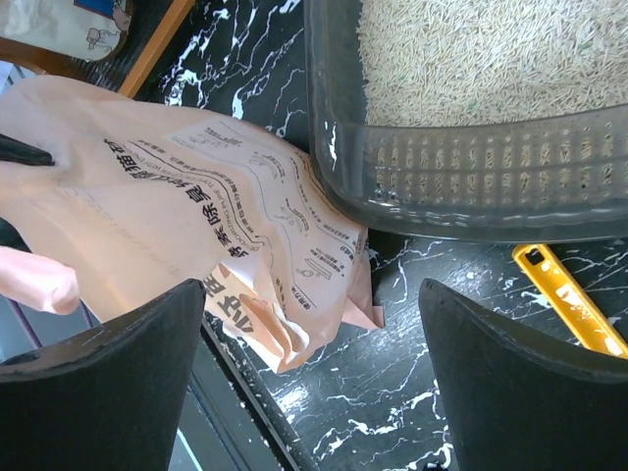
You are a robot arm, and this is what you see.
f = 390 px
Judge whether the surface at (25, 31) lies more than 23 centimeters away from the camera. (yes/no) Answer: Yes.
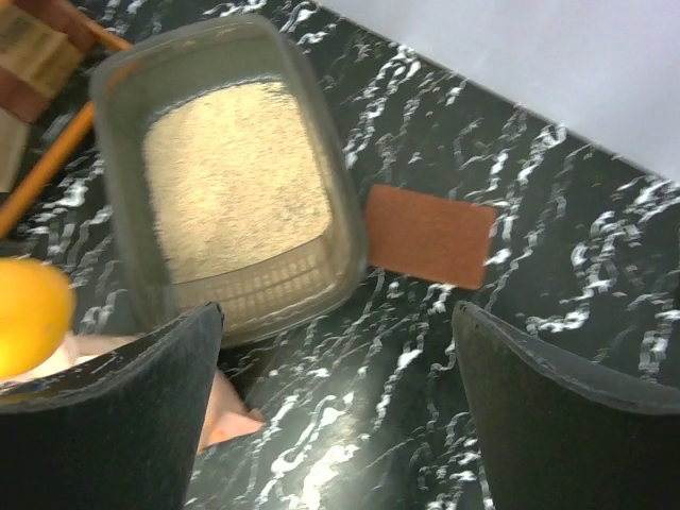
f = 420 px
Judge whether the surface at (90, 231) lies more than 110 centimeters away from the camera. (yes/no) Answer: No.
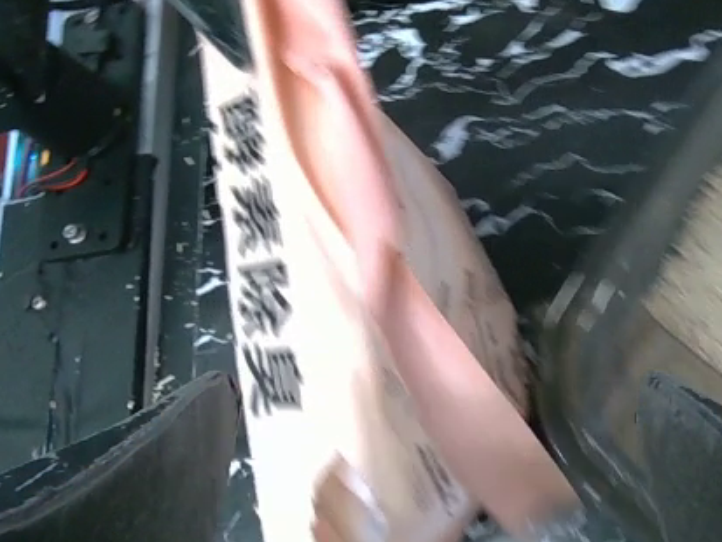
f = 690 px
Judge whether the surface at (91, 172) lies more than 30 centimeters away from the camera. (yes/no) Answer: Yes.
